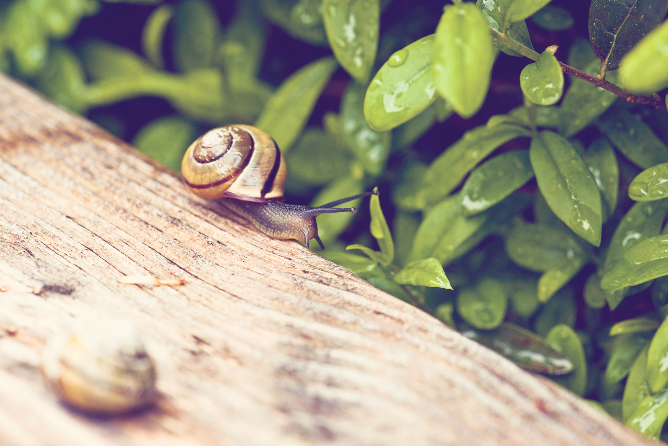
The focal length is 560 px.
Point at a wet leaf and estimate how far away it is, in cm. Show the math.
Pixel: (566, 185)
Opposite edges: (539, 133), (599, 244)
Span in the image = √((599 − 539)² + (244 − 133)²) = 126 px
Real span ≈ 2.7 cm
Depth = focal length × real span ÷ span in the image = 560 × 2.7 ÷ 126 = 12.0 cm
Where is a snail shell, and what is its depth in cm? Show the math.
Pixel: (101, 368)
Opposite edges: (43, 358), (154, 378)
Span in the image = √((154 − 43)² + (378 − 358)²) = 113 px
Real span ≈ 1.7 cm
Depth = focal length × real span ÷ span in the image = 560 × 1.7 ÷ 113 = 8.4 cm
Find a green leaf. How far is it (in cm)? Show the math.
Pixel: (459, 163)
Opposite edges: (404, 207), (511, 124)
Span in the image = √((511 − 404)² + (207 − 124)²) = 135 px
Real span ≈ 3.3 cm
Depth = focal length × real span ÷ span in the image = 560 × 3.3 ÷ 135 = 13.7 cm
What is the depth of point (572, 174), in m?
0.118
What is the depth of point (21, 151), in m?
0.144
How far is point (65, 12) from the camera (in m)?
0.180
